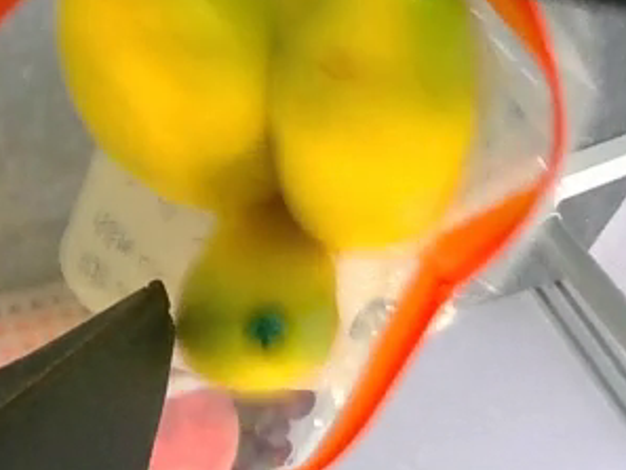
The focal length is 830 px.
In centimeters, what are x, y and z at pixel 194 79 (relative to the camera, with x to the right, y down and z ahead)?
(-1.7, -2.3, 12.5)

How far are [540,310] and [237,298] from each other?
726 millimetres

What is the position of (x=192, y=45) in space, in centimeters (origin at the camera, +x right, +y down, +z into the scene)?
(-1.7, -2.8, 12.3)

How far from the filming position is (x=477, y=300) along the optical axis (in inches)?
31.07

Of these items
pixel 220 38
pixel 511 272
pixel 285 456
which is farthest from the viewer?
pixel 511 272

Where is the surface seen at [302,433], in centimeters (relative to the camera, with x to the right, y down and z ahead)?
(-0.5, 11.9, 50.8)

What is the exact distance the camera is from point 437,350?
29.89 inches

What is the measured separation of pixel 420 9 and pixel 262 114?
31mm

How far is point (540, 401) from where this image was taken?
0.748 metres

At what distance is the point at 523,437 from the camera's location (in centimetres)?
71.9

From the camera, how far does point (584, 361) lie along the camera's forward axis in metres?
0.785

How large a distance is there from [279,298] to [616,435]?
2.273 feet

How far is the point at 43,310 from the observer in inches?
17.46

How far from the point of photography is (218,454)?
0.406 meters

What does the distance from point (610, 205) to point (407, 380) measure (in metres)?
0.241

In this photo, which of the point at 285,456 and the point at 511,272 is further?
the point at 511,272

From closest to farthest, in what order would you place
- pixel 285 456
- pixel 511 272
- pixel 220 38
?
pixel 220 38 → pixel 285 456 → pixel 511 272

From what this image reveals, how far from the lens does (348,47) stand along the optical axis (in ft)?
0.378

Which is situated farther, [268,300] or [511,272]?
[511,272]

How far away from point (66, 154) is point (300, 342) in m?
0.293

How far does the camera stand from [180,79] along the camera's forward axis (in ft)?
0.411

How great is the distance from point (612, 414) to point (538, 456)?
0.323 feet
